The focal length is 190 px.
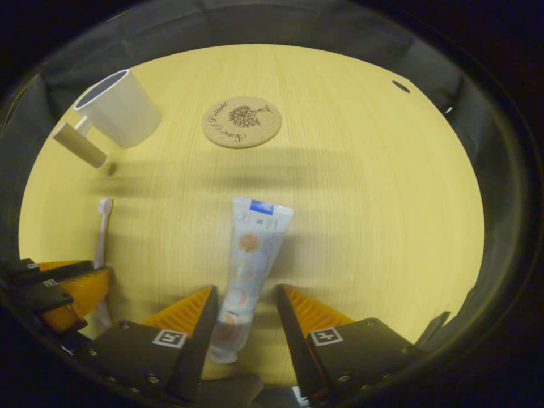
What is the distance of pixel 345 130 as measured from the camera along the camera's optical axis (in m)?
0.19

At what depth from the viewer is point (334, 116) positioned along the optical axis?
7.76 inches

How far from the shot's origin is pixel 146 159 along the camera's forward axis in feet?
0.52

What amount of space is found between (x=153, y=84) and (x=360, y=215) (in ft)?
1.31

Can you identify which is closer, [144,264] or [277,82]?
[144,264]

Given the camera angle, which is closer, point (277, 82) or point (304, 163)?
point (304, 163)

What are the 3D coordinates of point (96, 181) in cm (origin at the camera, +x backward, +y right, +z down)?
(-14.6, -21.5, -3.6)

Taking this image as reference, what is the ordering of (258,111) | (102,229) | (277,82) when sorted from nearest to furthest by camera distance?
(102,229)
(258,111)
(277,82)

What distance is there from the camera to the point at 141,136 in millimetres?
158

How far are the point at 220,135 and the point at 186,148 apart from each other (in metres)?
0.04

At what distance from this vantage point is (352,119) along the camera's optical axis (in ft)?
0.65

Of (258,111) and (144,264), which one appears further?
(258,111)

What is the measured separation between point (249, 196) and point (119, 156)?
175mm

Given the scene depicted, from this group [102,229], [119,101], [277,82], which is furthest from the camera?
[277,82]

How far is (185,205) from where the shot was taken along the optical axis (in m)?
0.15

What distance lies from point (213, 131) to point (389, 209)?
0.21m

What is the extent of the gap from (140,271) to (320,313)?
0.16m

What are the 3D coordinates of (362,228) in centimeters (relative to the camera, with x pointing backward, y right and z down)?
(-15.6, 8.6, 2.5)

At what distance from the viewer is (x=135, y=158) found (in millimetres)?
158

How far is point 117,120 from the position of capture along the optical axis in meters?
0.11

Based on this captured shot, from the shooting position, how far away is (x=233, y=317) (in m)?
0.11

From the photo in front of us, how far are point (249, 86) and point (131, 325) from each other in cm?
31.4

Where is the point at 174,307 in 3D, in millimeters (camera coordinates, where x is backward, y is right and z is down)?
(-92, -63, 80)
